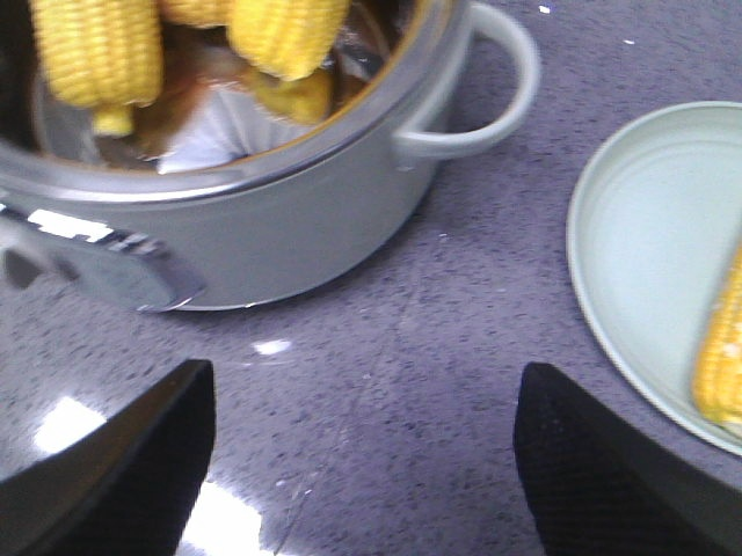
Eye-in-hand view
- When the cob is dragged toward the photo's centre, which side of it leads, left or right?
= right
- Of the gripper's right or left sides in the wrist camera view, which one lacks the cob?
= right
